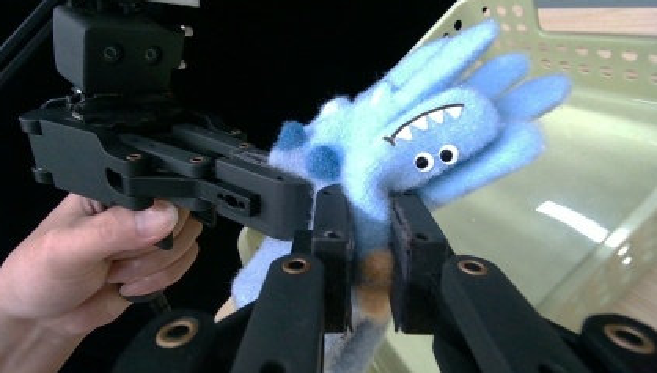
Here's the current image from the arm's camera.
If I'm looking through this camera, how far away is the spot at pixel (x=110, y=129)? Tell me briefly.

Roughly 14.7 cm from the viewpoint.

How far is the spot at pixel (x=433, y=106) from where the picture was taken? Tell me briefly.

Estimated at 8.9 cm.

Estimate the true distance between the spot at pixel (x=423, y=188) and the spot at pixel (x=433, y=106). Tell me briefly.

2.2 cm

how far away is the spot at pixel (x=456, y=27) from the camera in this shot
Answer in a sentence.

The spot at pixel (x=456, y=27) sits about 30.2 cm away.

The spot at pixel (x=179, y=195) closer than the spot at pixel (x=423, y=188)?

no

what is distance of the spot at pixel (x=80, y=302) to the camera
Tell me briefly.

17.8 cm or so.

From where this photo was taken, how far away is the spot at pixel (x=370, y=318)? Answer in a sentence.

I'd say 8.9 cm.

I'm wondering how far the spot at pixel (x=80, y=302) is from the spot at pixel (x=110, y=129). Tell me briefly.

About 9.8 cm, straight-line.

